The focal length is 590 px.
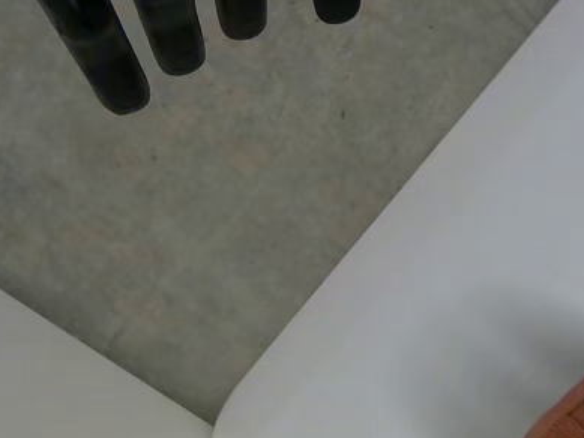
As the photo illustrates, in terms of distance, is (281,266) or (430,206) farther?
(281,266)

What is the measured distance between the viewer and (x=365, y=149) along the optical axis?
0.632 metres

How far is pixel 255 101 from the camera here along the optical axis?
2.015 feet

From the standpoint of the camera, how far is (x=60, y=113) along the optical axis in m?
0.601

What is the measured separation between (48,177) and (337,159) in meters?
0.289

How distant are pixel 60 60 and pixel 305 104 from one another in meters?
0.237

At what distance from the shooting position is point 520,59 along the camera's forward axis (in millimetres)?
596

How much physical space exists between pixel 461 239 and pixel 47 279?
429mm

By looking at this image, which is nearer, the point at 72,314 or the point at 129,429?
the point at 129,429

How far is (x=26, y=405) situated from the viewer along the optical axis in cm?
48.2

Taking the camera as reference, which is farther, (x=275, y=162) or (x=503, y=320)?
(x=275, y=162)

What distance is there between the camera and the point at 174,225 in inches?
24.77

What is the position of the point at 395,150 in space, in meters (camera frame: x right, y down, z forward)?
(0.113, -0.074, 0.635)

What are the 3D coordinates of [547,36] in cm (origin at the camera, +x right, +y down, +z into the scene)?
(25.4, -18.2, 56.9)

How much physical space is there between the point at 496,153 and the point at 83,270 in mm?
426

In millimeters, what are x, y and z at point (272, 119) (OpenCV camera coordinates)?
(-19, -103, 619)

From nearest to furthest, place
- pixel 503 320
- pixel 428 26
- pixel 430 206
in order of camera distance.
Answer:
1. pixel 503 320
2. pixel 430 206
3. pixel 428 26

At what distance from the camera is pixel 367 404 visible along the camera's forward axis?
0.370 metres

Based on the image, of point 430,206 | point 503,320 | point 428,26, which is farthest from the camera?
point 428,26

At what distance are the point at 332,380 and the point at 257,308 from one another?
223 mm

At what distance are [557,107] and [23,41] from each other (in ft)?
1.589

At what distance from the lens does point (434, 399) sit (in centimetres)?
31.1

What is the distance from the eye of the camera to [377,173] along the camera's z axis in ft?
2.094
